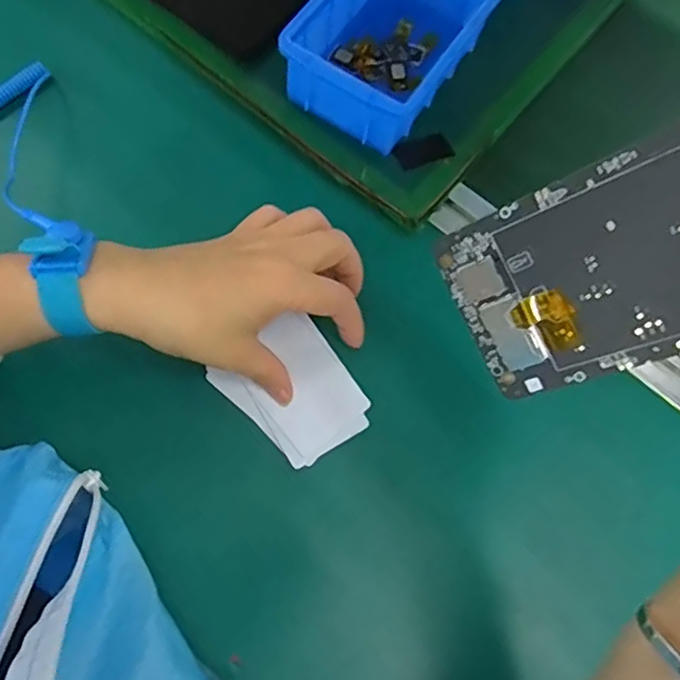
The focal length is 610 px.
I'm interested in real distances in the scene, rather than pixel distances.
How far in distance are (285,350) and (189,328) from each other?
3.66 inches

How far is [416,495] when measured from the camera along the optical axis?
474 millimetres

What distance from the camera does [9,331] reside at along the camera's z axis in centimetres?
30.2

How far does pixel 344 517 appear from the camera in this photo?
484 millimetres

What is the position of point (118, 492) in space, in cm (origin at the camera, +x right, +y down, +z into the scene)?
(-16.9, 11.6, 44.7)

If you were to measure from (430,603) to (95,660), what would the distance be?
0.26 metres

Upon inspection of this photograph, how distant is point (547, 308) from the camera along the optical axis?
0.24 metres

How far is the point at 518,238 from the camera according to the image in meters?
0.23

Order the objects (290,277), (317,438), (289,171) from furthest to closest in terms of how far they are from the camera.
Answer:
(289,171)
(317,438)
(290,277)

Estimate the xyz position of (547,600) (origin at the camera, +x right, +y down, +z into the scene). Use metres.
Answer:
(0.132, 0.168, 0.409)

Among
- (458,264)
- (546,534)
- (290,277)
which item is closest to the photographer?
(458,264)

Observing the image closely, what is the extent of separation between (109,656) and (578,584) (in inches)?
11.50

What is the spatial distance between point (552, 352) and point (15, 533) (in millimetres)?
224

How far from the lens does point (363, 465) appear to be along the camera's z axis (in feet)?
1.61

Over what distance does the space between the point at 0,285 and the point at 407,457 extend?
31.9cm

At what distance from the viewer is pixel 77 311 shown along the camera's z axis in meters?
0.29

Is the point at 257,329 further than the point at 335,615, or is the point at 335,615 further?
the point at 335,615

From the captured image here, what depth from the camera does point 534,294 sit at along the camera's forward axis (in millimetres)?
237

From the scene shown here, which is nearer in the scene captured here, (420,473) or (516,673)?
(516,673)

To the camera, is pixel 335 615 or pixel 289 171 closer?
pixel 335 615

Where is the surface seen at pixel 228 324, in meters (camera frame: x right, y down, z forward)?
(-0.060, -0.008, 0.318)

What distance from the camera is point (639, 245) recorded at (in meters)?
0.22
